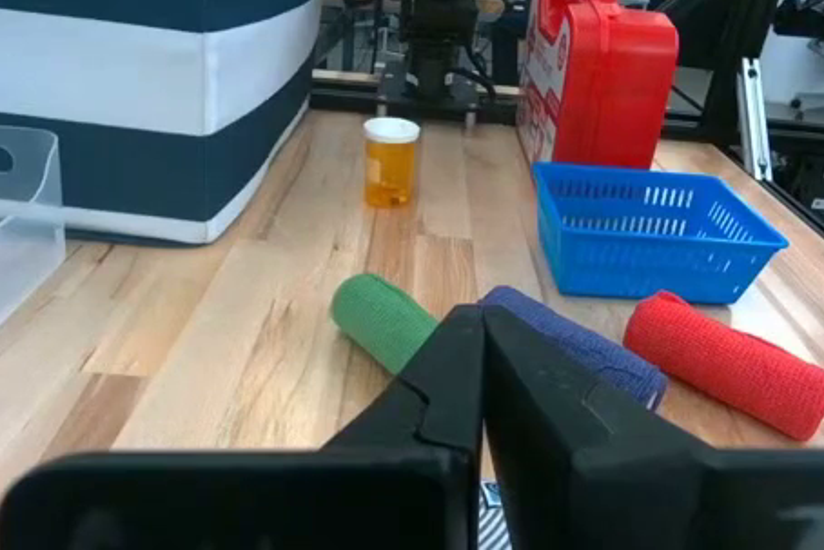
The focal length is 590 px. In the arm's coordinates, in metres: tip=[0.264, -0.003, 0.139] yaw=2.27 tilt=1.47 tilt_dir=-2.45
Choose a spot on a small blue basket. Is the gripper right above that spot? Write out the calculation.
Small blue basket: pixel (648, 249)
Where the gripper would land: below the picture
Gap right in the picture: about 0.133 m
Gap up in the picture: about 0.241 m
Picture right, in the arm's axes = (cos(yaw), sin(yaw)) = (cos(2.27), sin(2.27)) = (-0.644, 0.765)
Picture up, in the arm's axes = (-sin(yaw), cos(yaw)) = (-0.765, -0.644)
Move = gap right * picture right + gap up * picture up = 0.133 * (-0.644, 0.765) + 0.241 * (-0.765, -0.644) = (-0.270, -0.053) m
Target = tip + move = (0.264, -0.003) + (-0.270, -0.053) = (-0.006, -0.056) m
Length of the move = sqrt((-0.270)^2 + (-0.053)^2) = 0.275 m
Lined up (within 0.02 m)? 0.275 >= 0.02, so no
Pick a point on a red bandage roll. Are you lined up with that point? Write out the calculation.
Red bandage roll: pixel (741, 369)
Where the gripper would land: below the picture
Gap right in the picture: about 0.162 m
Gap up in the picture: about 0.157 m
Picture right, in the arm's axes = (cos(yaw), sin(yaw)) = (cos(2.27), sin(2.27)) = (-0.644, 0.765)
Picture up, in the arm's axes = (-sin(yaw), cos(yaw)) = (-0.765, -0.644)
Move = gap right * picture right + gap up * picture up = 0.162 * (-0.644, 0.765) + 0.157 * (-0.765, -0.644) = (-0.224, 0.023) m
Target = tip + move = (0.264, -0.003) + (-0.224, 0.023) = (0.040, 0.020) m
Length of the move = sqrt((-0.224)^2 + 0.023^2) = 0.225 m
Lined up (within 0.02 m)? 0.225 >= 0.02, so no
